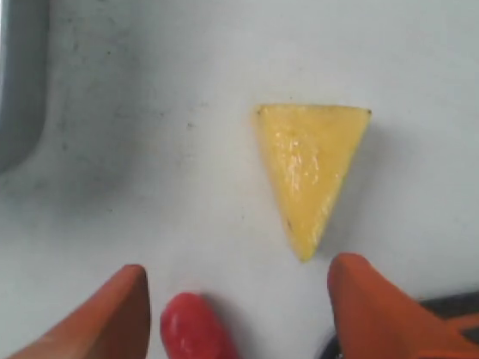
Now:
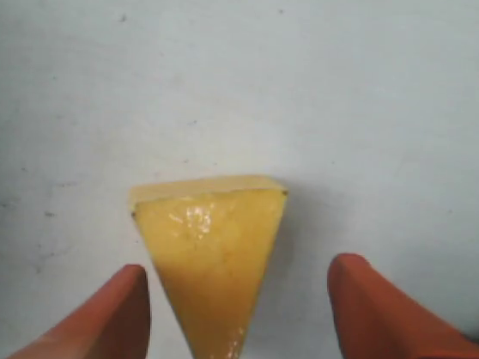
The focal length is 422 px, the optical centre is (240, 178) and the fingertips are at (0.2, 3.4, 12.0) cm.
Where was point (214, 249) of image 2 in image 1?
[312, 147]
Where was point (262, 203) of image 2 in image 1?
[351, 117]
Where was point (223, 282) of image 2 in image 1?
[316, 173]
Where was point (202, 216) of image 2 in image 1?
[306, 121]
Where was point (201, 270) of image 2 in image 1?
[301, 161]
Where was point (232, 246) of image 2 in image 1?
[326, 147]
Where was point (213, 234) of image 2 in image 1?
[313, 136]
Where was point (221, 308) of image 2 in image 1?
[312, 191]
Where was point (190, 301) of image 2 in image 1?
[291, 183]
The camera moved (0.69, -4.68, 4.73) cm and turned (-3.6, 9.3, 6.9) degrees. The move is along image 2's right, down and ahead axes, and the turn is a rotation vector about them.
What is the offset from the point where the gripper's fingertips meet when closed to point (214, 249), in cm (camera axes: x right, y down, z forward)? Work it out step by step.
In image 1: (312, 147)
Lens distortion: small
Corrected for the turn = (312, 147) rotated by (3.6, -9.3, -6.9) degrees = (237, 117)
Disparity in y = 117 - 249 = -132 px
Pixels from centre = 117 - 178 = -61 px
Depth = (focal length * move down - pixels from centre * move ahead) / disparity = (422 * (-4.68) - (-61) * 4.73) / (-132) = (-1974.96 - (-288.53)) / (-132) = -1686.43 / (-132) = 12.8 cm
Right of the camera = (x - centre x) * depth / focal length = (214 - 240) * 12.8 / 422 = -0.8 cm
Down from the camera = (y - centre y) * depth / focal length = (249 - 178) * 12.8 / 422 = 2.2 cm
Offset = (right, down, depth) - fingertips = (-0.8, 2.2, 12.8) - (0.2, 3.4, 12.0) = (-1.0, -1.2, 0.8) cm
Would the fingertips close on that exact spot? maybe
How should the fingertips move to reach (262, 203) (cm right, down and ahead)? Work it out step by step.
In image 1: (351, 117)
Lens distortion: small
Corrected for the turn = (351, 117) rotated by (3.6, -9.3, -6.9) degrees = (272, 83)
Disparity in y = 83 - 203 = -120 px
Pixels from centre = 83 - 178 = -95 px
Depth = (focal length * move down - pixels from centre * move ahead) / disparity = (422 * (-4.68) - (-95) * 4.73) / (-120) = (-1974.96 - (-449.35)) / (-120) = -1525.61 / (-120) = 12.7 cm
Right of the camera = (x - centre x) * depth / focal length = (262 - 240) * 12.7 / 422 = 0.7 cm
Down from the camera = (y - centre y) * depth / focal length = (203 - 178) * 12.7 / 422 = 0.8 cm
Offset = (right, down, depth) - fingertips = (0.7, 0.8, 12.7) - (0.2, 3.4, 12.0) = (0.5, -2.6, 0.7) cm
Would the fingertips close on that exact spot? no
